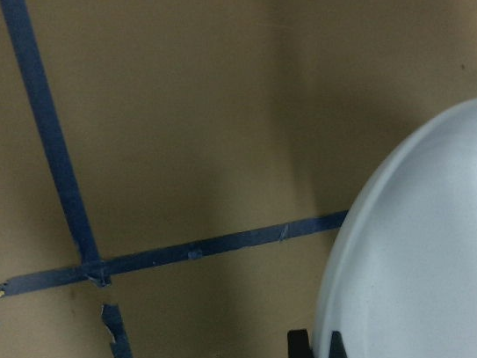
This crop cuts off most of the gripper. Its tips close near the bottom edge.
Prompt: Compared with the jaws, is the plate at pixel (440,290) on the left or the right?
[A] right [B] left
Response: [A] right

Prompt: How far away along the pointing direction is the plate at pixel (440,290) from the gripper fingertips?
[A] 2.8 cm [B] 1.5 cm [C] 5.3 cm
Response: [C] 5.3 cm

